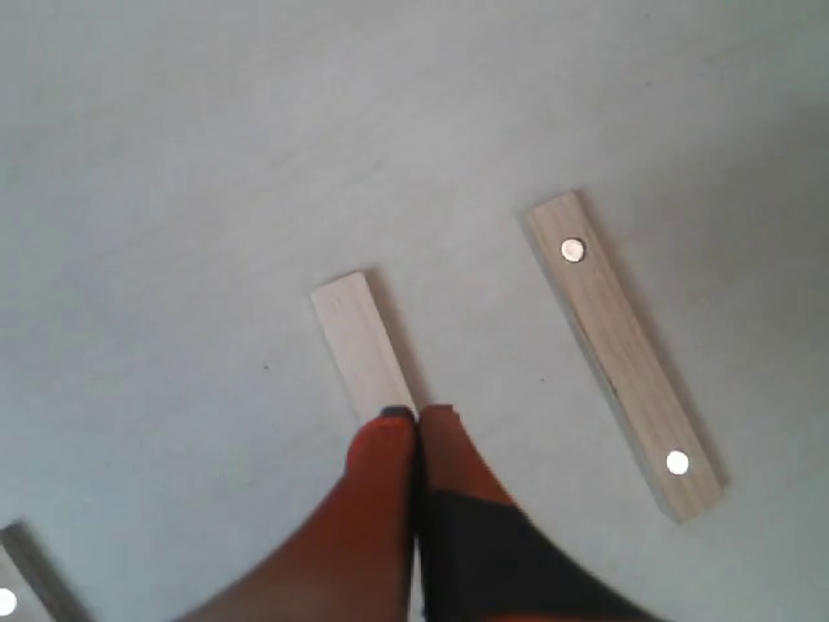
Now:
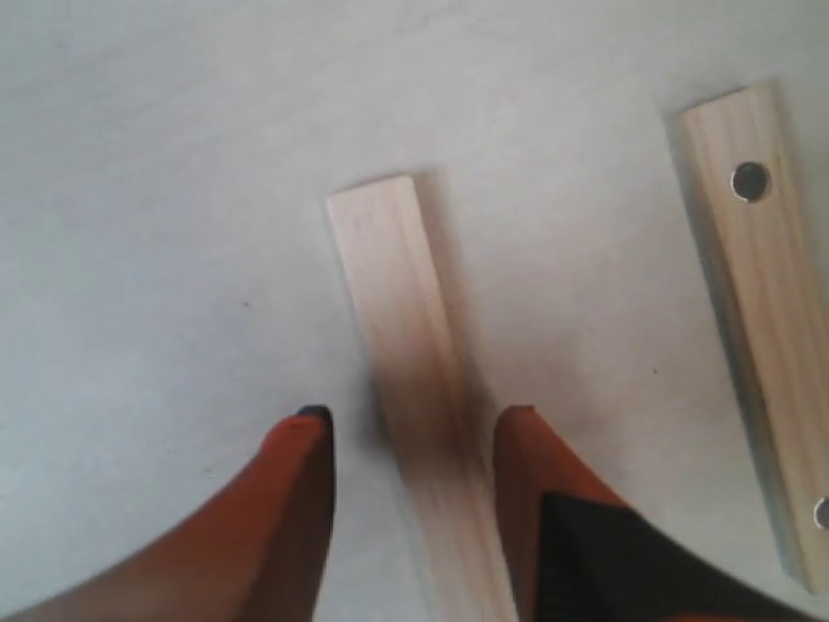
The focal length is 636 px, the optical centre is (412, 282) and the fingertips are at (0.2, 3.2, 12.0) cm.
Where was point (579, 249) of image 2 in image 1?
[477, 305]
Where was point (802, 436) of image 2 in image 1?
[645, 408]
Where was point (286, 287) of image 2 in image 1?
[290, 352]
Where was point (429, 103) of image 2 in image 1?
[368, 225]
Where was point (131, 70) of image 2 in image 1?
[174, 228]
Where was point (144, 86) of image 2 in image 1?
[184, 237]
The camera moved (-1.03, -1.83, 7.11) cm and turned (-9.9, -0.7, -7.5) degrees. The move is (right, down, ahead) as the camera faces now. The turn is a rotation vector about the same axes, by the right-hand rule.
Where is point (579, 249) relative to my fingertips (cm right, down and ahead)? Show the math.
Match in image 1: (477, 305)
Lens distortion: small
With the camera's turn undone = (477, 305) rotated by (9.9, 0.7, 7.5) degrees = (489, 204)
Parallax in x = 489 − 579 = -90 px
Pixels from centre = 489 − 412 = 77 px
Depth = (focal length × move right − pixels from centre × move ahead) ÷ parallax = (636 × (-1.03) − 77 × 7.11) ÷ (-90) = (-655.08 − 547.47) ÷ (-90) = -1202.55 ÷ (-90) = 13.4 cm
Right of the camera = (x − centre x) × depth ÷ focal length = (579 − 412) × 13.4 ÷ 636 = 3.5 cm
Down from the camera = (y − centre y) × depth ÷ focal length = (249 − 282) × 13.4 ÷ 636 = -0.7 cm
Offset = (right, down, depth) − fingertips = (3.5, -0.7, 13.4) − (0.2, 3.2, 12.0) = (3.3, -3.9, 1.4) cm
If I closed now, would that point be between the fingertips? no
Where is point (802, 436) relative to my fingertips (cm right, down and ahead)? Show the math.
Match in image 1: (645, 408)
Lens distortion: small
With the camera's turn undone = (645, 408) rotated by (9.9, 0.7, 7.5) degrees = (637, 326)
Parallax in x = 637 − 802 = -165 px
Pixels from centre = 637 − 412 = 225 px
Depth = (focal length × move right − pixels from centre × move ahead) ÷ parallax = (636 × (-1.03) − 225 × 7.11) ÷ (-165) = (-655.08 − 1599.75) ÷ (-165) = -2254.83 ÷ (-165) = 13.7 cm
Right of the camera = (x − centre x) × depth ÷ focal length = (802 − 412) × 13.7 ÷ 636 = 8.4 cm
Down from the camera = (y − centre y) × depth ÷ focal length = (436 − 282) × 13.7 ÷ 636 = 3.3 cm
Offset = (right, down, depth) − fingertips = (8.4, 3.3, 13.7) − (0.2, 3.2, 12.0) = (8.2, 0.1, 1.7) cm
If I closed now, would that point be between the fingertips? no
